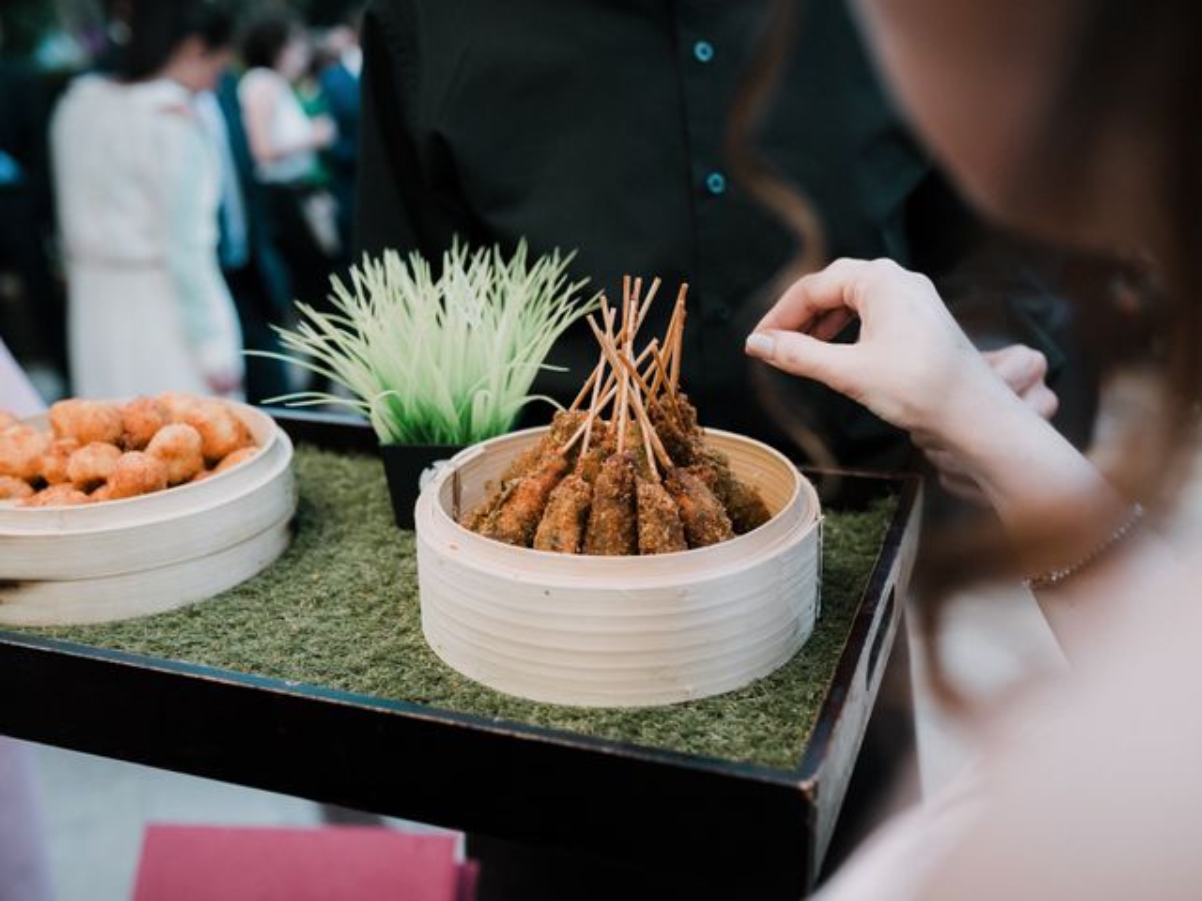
camera to the black plant pot near (410, 473) distance pls
Measure in meters.

1.043

depth from camera for the wooden skewer stick near (594, 402)
Measure in meters.

0.924

In this picture, how far from the camera is the fried shrimp ball near (87, 421) (meters)?

1.048

